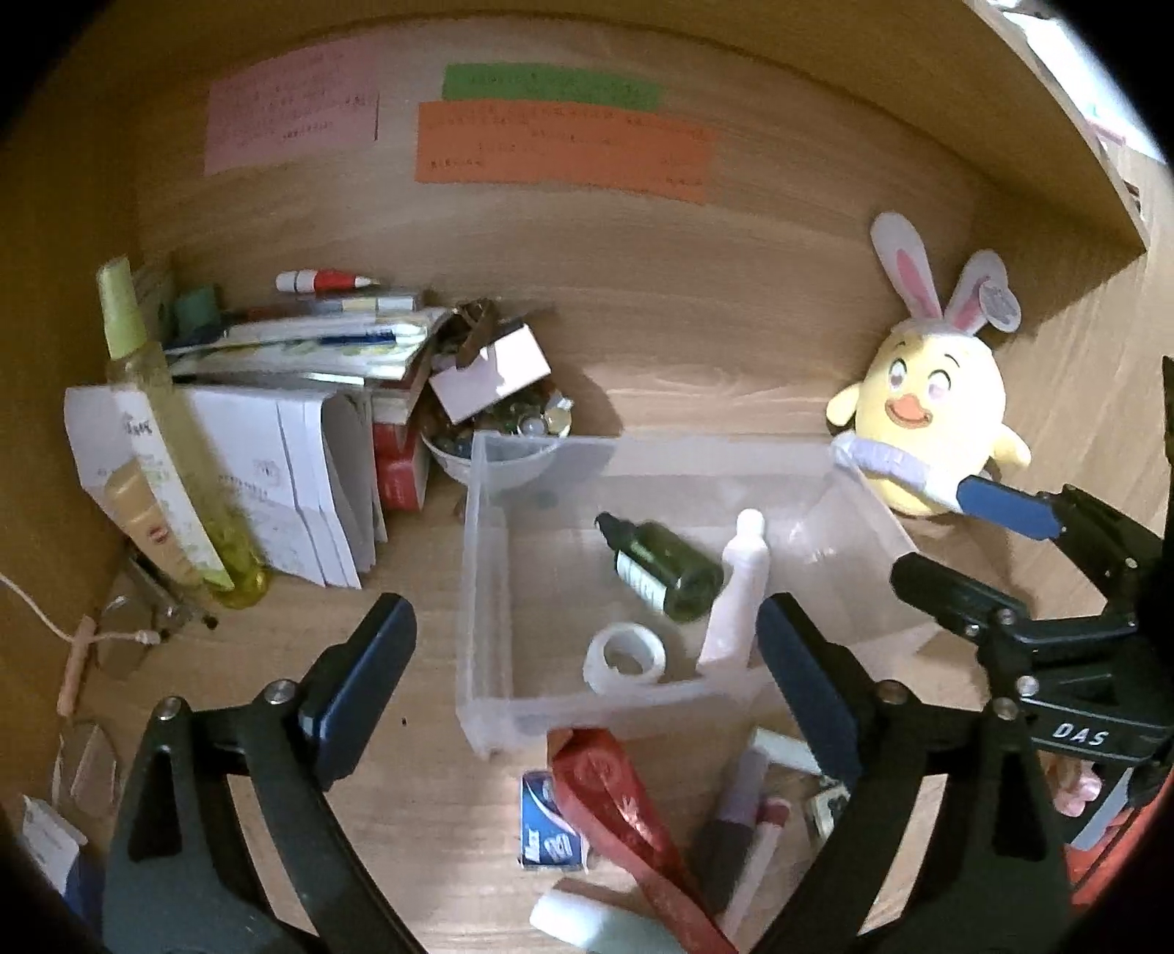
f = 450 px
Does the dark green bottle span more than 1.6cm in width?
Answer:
Yes
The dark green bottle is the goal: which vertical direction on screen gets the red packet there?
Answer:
Up
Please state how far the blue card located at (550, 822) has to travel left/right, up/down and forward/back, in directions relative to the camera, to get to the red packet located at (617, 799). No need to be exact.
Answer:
Right by 3cm, up by 4cm and back by 3cm
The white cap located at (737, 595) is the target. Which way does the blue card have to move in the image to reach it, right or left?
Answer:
Right
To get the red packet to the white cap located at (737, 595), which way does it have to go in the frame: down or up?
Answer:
Up
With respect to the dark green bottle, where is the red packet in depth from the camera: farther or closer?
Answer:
Closer
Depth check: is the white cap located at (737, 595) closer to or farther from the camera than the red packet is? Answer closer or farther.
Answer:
Farther
